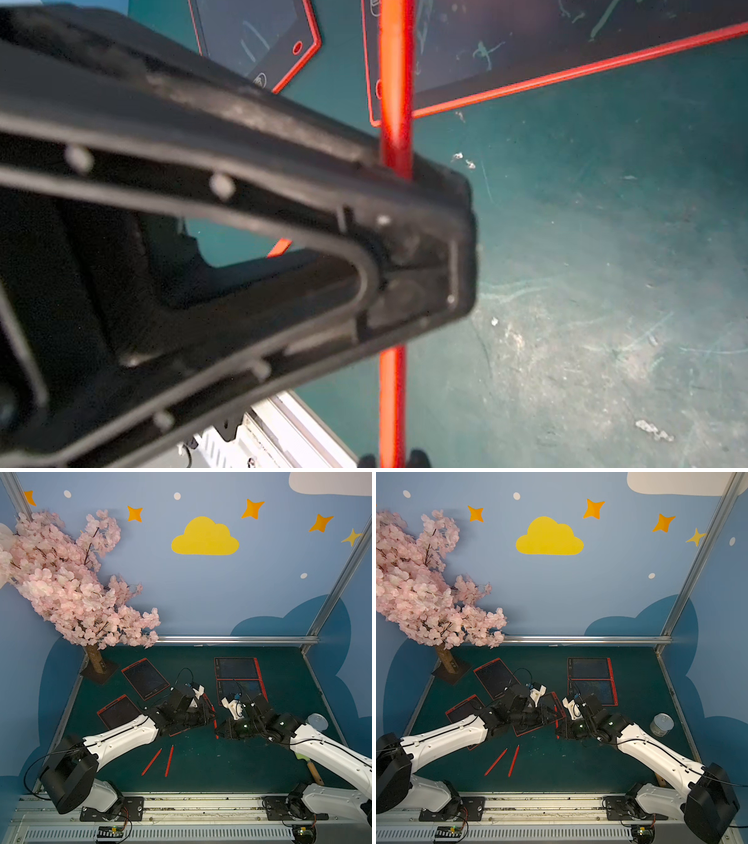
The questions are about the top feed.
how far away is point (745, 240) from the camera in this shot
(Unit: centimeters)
17.0 centimeters

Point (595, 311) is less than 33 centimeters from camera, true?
yes

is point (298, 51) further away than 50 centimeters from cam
no

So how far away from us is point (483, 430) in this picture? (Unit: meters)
0.247 meters

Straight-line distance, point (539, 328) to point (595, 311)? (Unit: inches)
1.1 inches

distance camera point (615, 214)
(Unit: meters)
0.200 meters

